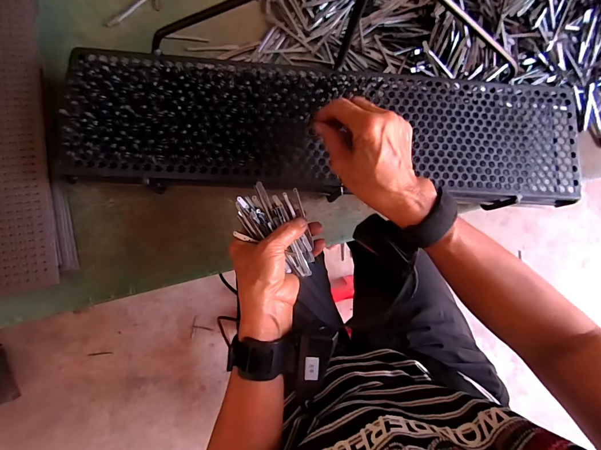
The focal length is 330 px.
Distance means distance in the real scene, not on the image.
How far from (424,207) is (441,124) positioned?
15.2 cm

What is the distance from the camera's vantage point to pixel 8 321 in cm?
38.5

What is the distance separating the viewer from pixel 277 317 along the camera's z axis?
1.002 feet

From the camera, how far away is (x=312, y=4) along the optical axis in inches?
18.41

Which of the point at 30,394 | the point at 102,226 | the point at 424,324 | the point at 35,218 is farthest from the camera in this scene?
the point at 30,394

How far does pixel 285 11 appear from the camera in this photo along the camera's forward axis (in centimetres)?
46.4

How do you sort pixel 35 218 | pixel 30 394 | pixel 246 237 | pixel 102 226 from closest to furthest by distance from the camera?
pixel 246 237 < pixel 35 218 < pixel 102 226 < pixel 30 394

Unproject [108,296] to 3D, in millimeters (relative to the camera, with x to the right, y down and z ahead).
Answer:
(-233, 87, 400)

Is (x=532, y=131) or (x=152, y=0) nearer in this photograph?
(x=532, y=131)

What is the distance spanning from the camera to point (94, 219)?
1.364 feet

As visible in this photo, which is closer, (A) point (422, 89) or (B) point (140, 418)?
(A) point (422, 89)

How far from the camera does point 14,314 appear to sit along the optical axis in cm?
38.4

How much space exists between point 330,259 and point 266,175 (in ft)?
2.299

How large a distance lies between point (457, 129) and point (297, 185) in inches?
8.06

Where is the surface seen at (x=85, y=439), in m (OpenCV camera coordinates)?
(-0.587, 0.587, 0.899)

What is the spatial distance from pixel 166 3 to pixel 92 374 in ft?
3.090

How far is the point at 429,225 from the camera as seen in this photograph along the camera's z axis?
0.979 feet

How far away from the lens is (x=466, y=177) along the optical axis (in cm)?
38.9

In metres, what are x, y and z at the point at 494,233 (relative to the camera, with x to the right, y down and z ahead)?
(0.636, 0.029, 1.073)

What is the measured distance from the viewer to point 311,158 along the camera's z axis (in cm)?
37.4

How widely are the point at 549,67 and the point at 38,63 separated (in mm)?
672

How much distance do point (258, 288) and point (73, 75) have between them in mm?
309

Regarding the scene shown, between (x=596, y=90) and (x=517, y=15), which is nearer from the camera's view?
(x=517, y=15)
